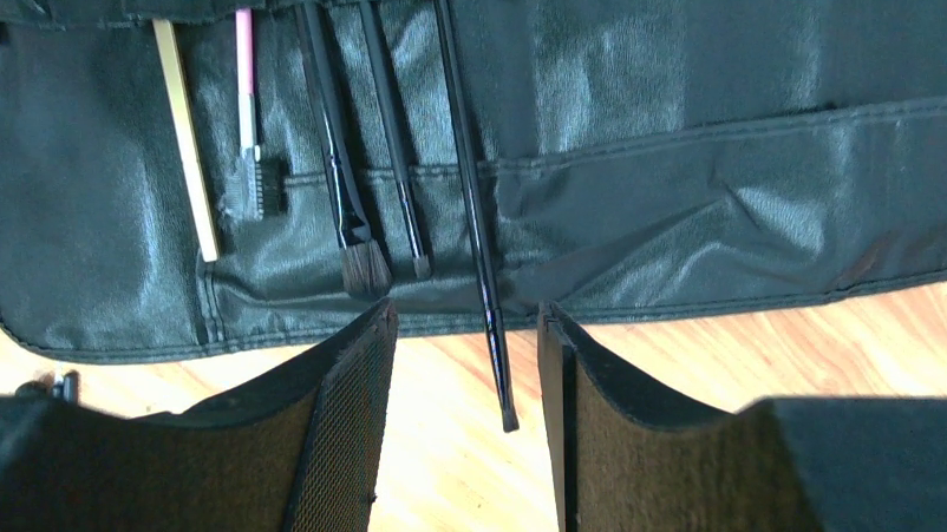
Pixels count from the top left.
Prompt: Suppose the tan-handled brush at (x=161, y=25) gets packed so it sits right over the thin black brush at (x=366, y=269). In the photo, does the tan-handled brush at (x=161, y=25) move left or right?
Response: Right.

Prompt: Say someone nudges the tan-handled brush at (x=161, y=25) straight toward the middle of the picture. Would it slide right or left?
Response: Right.

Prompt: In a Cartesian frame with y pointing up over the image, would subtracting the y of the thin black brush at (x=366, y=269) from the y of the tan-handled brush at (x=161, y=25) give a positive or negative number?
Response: Positive.

